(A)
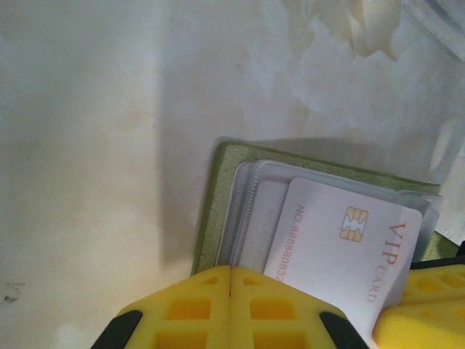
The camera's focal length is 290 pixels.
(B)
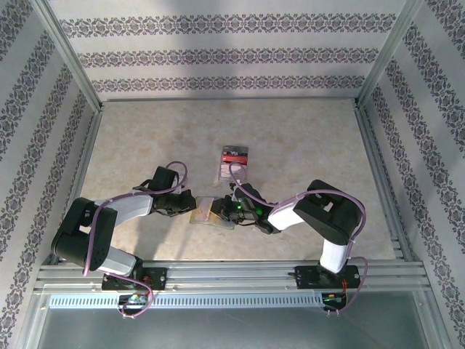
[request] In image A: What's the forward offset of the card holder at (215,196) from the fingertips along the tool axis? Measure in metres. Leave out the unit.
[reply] 0.009
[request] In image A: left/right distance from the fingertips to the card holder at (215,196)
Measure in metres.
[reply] left: 0.005
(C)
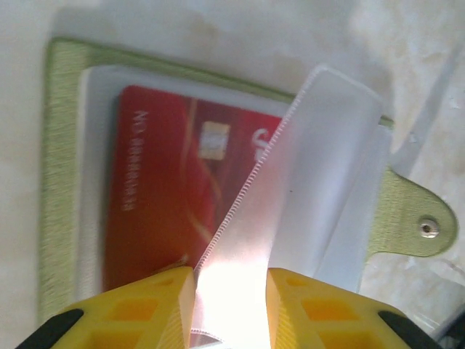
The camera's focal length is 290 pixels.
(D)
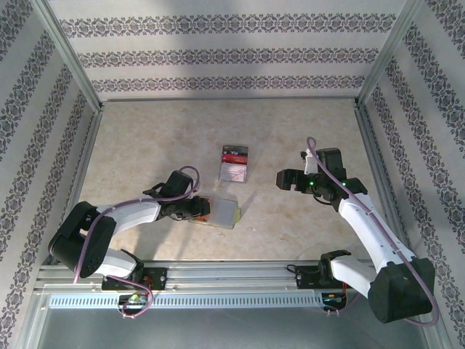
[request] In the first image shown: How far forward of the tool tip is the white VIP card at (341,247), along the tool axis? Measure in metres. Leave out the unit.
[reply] 0.008
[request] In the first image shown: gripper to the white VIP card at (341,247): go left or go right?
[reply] right
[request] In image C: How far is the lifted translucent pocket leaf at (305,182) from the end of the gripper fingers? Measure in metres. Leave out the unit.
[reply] 0.050
